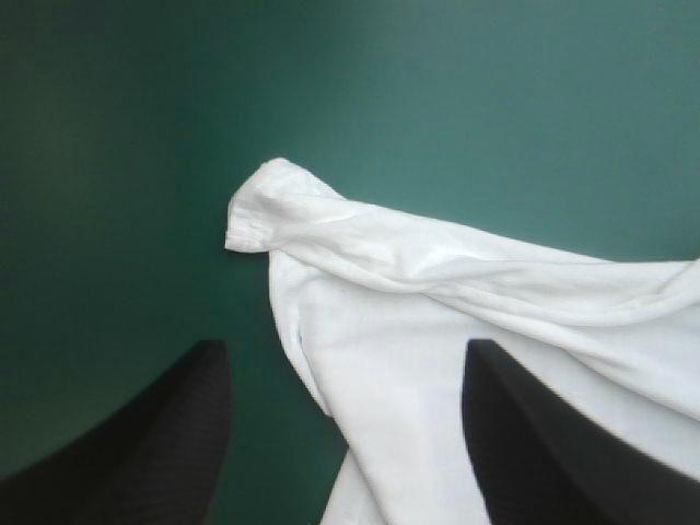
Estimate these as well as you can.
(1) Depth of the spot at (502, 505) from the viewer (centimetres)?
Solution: 9.6 centimetres
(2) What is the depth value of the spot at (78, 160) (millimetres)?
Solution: 324 millimetres
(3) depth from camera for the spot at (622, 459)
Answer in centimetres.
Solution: 7.3 centimetres
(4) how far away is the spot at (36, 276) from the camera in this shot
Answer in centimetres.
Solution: 31.5 centimetres
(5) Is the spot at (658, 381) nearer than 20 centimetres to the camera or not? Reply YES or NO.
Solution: NO
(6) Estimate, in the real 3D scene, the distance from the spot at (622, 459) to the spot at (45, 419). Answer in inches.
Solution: 12.5 inches
